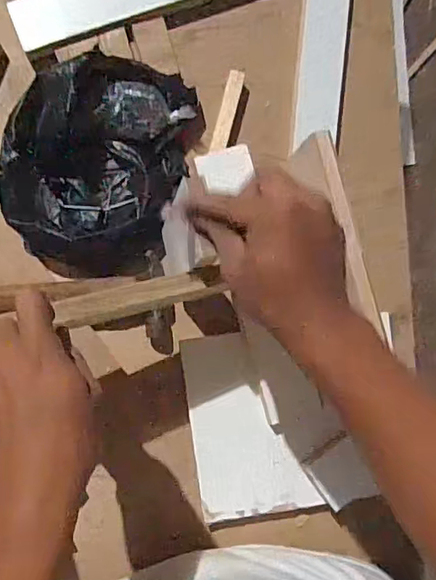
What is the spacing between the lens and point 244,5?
601 mm

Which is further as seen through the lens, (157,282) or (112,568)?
(112,568)

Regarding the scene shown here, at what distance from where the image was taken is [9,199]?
51.9cm

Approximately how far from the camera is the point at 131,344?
55.9 centimetres

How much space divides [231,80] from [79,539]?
20.71 inches

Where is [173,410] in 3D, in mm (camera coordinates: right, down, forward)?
(-50, 137, 569)

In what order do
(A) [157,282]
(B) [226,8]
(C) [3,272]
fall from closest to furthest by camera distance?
(A) [157,282]
(C) [3,272]
(B) [226,8]

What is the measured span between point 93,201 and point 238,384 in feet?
0.82

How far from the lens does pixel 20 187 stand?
0.52m

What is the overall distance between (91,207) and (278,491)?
0.37 meters

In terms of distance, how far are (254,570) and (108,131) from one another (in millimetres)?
459

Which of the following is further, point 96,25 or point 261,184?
point 96,25

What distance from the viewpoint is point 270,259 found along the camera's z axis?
348 mm

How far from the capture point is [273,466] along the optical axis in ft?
1.85

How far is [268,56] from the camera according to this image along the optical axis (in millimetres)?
602

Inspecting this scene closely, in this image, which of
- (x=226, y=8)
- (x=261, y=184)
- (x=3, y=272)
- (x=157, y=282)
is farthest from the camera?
(x=226, y=8)

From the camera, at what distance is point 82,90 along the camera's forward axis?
1.743 feet

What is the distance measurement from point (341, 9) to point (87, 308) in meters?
0.43

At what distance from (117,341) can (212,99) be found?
0.28m

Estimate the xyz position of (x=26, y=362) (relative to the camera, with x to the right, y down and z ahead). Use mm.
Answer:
(-115, 44, 302)

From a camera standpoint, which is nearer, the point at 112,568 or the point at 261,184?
the point at 261,184

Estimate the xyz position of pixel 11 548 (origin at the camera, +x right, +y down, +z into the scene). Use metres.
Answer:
(-0.114, 0.143, 0.267)

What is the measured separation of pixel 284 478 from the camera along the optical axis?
0.56m
